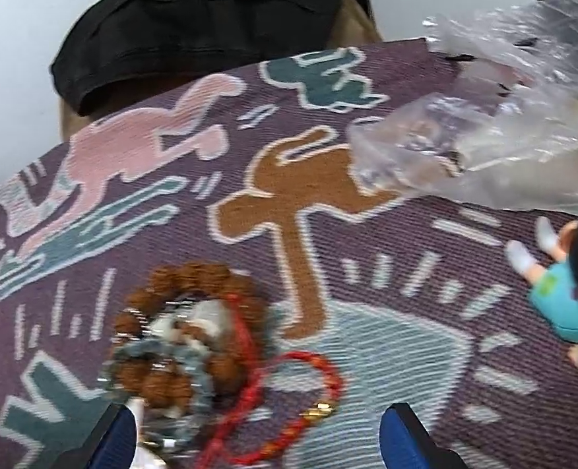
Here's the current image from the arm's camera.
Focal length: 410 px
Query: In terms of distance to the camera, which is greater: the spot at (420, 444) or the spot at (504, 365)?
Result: spot at (504, 365)
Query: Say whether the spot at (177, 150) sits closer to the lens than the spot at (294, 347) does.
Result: no
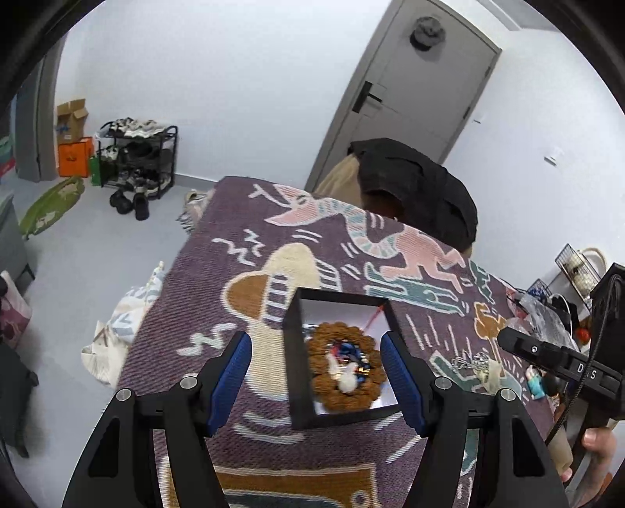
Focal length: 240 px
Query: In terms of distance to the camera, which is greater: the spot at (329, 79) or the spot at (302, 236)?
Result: spot at (329, 79)
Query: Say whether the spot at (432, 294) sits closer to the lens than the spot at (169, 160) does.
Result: yes
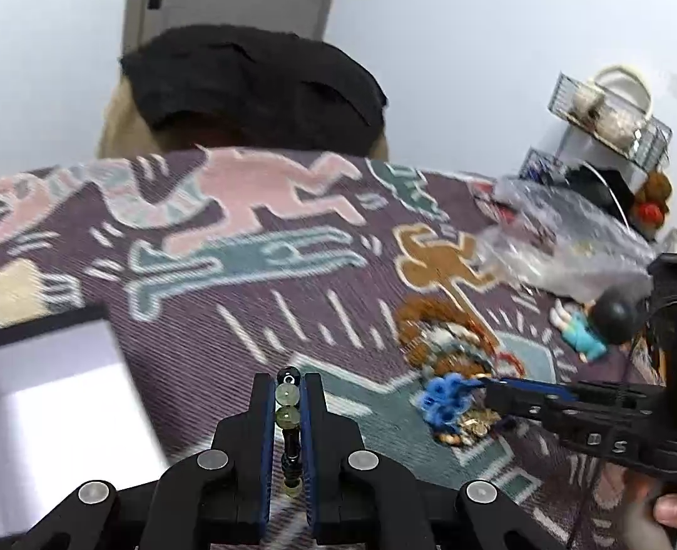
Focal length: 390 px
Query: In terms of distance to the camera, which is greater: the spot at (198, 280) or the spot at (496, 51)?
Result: spot at (496, 51)
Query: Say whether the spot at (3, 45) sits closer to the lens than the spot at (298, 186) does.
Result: no
